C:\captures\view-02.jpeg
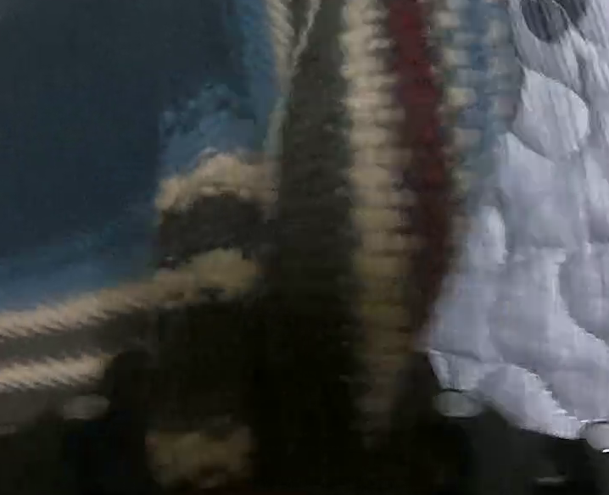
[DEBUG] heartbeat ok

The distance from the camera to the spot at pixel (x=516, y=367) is 4.4in.
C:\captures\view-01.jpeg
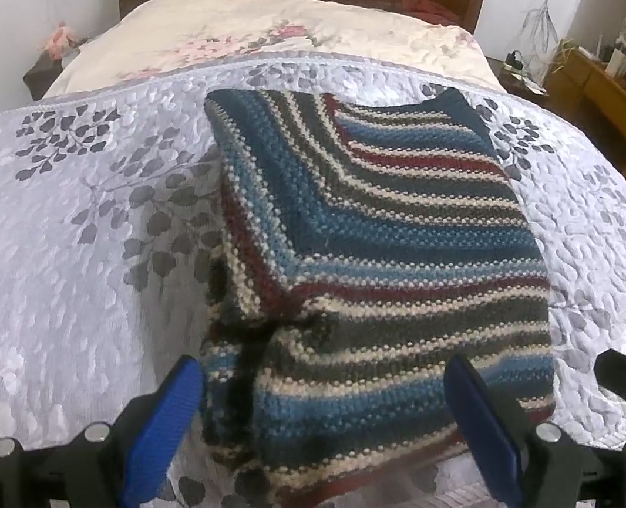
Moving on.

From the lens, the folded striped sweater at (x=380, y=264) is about 7.8in away.
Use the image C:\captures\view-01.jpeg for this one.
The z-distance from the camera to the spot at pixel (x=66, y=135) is 15.9in.
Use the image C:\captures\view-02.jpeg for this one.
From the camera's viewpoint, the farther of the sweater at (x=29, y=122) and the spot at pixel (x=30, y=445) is the sweater at (x=29, y=122).
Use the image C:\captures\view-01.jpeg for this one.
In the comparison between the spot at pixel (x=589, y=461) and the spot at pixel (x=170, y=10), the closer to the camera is the spot at pixel (x=589, y=461).
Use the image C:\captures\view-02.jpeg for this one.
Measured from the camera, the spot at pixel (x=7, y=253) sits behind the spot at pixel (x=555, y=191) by 2.0in.
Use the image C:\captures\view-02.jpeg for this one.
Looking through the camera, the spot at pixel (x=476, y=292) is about 4.7in away.
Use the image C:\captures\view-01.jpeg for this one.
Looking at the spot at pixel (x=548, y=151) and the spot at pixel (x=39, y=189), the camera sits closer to the spot at pixel (x=39, y=189).
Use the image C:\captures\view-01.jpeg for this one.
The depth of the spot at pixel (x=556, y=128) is 18.6in.
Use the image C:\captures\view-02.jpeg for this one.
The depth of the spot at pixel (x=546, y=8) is 4.5in.
